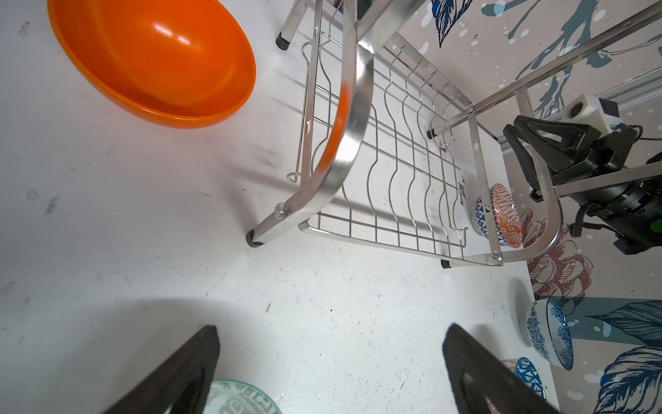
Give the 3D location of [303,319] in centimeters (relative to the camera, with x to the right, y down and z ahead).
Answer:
(-2.5, 10.4, 22.0)

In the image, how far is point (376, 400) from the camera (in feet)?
0.80

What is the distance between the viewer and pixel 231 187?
211 mm

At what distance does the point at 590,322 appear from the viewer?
53.3cm

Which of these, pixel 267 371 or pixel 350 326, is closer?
pixel 267 371

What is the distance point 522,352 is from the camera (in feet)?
1.52

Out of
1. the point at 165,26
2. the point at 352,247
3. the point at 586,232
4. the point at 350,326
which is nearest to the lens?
the point at 165,26

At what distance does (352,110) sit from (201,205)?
149 mm

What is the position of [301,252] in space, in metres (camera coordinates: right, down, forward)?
(-0.029, 0.048, 0.236)

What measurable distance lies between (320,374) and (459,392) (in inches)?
6.66

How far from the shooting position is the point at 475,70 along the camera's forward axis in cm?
53.4

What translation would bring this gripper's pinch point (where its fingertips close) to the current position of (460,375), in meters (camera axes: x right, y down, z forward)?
(0.047, 0.007, -0.011)

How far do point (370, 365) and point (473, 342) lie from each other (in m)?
0.21

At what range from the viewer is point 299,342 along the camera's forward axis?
0.700ft

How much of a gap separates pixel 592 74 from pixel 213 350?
2.769 ft

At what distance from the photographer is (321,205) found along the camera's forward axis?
133 millimetres

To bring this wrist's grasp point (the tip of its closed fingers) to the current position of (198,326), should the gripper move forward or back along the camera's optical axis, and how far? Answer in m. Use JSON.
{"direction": "forward", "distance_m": 0.079}

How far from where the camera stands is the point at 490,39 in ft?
1.55

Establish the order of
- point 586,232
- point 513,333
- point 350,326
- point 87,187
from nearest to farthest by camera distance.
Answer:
1. point 87,187
2. point 350,326
3. point 513,333
4. point 586,232

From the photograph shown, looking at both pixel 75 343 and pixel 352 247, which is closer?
pixel 75 343

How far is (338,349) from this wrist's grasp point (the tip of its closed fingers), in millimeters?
165

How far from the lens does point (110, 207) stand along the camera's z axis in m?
0.16

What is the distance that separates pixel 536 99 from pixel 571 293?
46.2 cm

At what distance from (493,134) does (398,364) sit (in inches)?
28.25

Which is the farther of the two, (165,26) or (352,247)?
(352,247)

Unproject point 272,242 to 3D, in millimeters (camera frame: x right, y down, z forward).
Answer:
(-54, 36, 221)

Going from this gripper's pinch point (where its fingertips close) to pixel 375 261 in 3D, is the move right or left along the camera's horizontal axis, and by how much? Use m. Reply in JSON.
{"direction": "right", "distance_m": 0.058}
